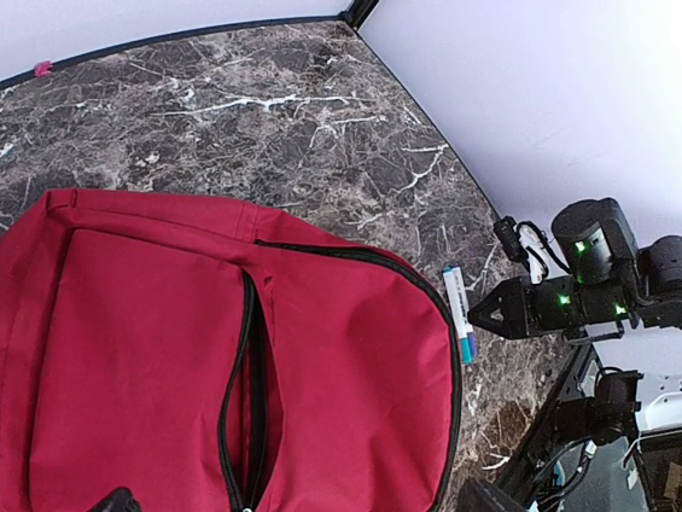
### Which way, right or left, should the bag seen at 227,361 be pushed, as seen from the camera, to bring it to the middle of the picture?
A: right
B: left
A

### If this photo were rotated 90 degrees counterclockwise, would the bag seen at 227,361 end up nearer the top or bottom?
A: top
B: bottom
B

